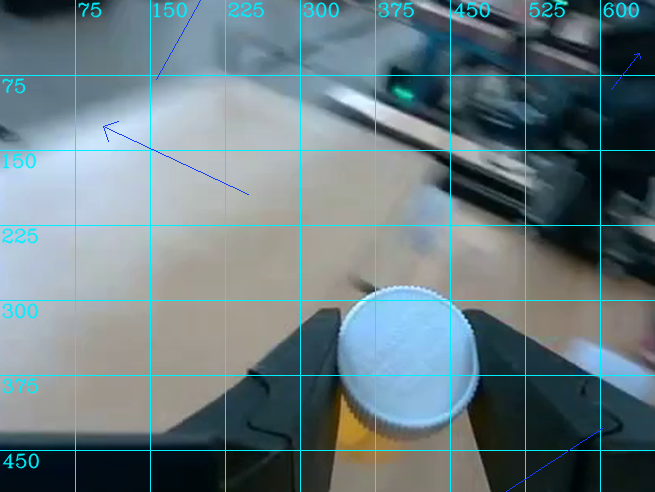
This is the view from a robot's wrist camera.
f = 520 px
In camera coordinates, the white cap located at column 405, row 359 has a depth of 3.6 inches.
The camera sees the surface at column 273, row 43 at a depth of 135.9 inches.
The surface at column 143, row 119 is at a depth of 13.9 inches.
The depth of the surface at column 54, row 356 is 7.8 inches.
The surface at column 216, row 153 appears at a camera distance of 13.2 inches.
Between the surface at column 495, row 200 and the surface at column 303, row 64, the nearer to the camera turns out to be the surface at column 495, row 200.
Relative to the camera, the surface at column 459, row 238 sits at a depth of 22.9 inches.
